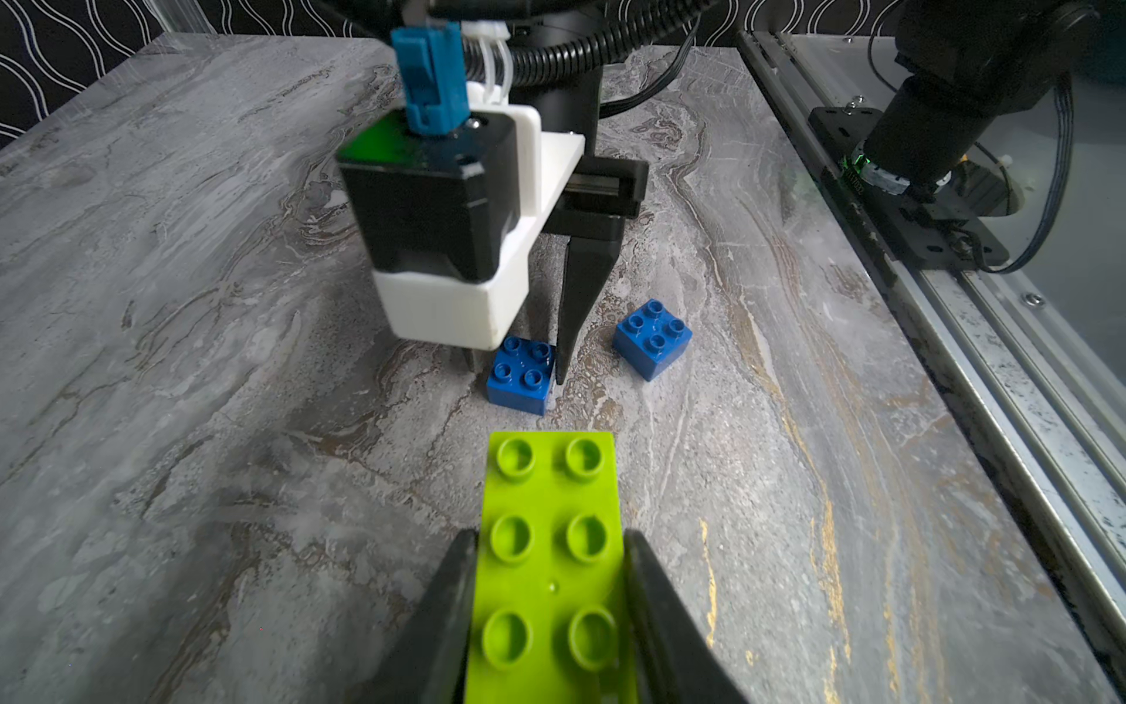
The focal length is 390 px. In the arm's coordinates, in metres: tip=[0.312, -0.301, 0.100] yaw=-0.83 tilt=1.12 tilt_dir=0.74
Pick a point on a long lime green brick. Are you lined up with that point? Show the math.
Long lime green brick: at (549, 636)
Spot straight below the gripper: (555, 555)
Gap right in the image: about -0.001 m
Gap up in the image: about -0.015 m
Image right, in the arm's axes = (cos(yaw), sin(yaw)) = (cos(-0.83), sin(-0.83)) = (0.675, -0.738)
Image up, in the arm's axes = (-sin(yaw), cos(yaw)) = (0.738, 0.675)
Move = gap right * image right + gap up * image up = -0.001 * (0.675, -0.738) + (-0.015) * (0.738, 0.675) = (-0.012, -0.009) m
New position = tip + move = (0.312, -0.301) + (-0.012, -0.009) = (0.300, -0.310) m
Length of the move = sqrt((-0.012)^2 + (-0.009)^2) = 0.015 m
Lined up (within 0.02 m)? 0.015 < 0.02, so yes
